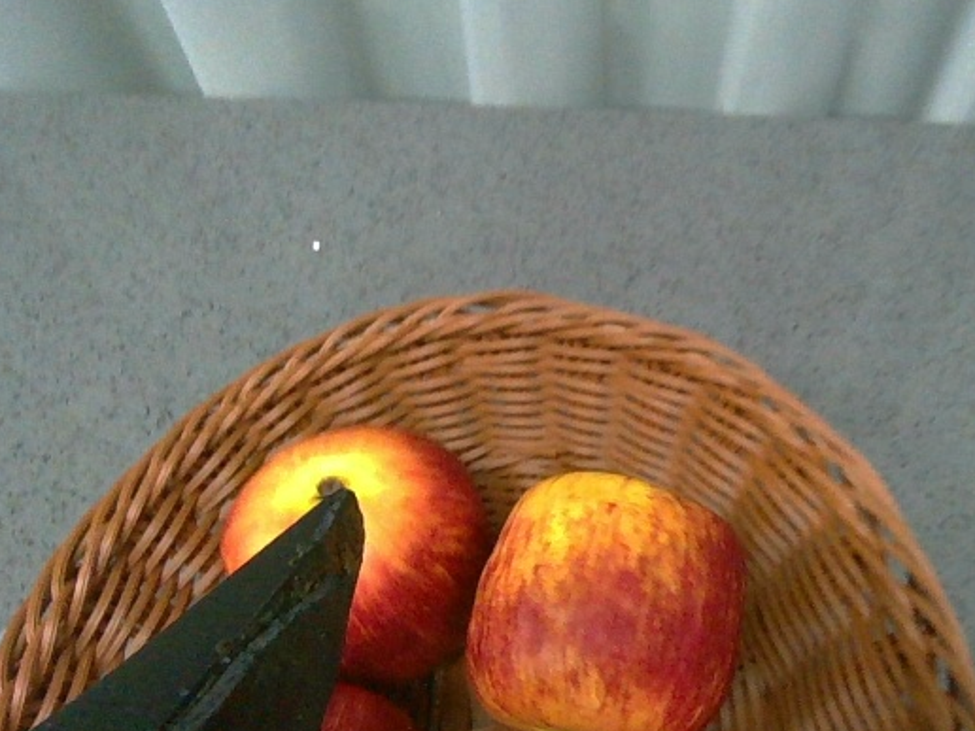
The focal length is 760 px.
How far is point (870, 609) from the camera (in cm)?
20.0
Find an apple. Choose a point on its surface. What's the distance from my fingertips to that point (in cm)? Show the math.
Where the fingertips would meet: pixel (662, 502), depth ≈ 10.2 cm
Apple: pixel (609, 605), depth ≈ 17.5 cm
Forward = object depth - fingertip depth = 17.5 - 10.2 = 7.3 cm
Right of the fingertips ≈ -0.6 cm
Down from the fingertips ≈ 3.9 cm
Total distance = sqrt(forward^2 + right^2 + down^2) = sqrt(7.3^2 + (-0.6)^2 + 3.9^2) = 8.3 cm
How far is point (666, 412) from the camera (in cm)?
24.6
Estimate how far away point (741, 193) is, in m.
0.389
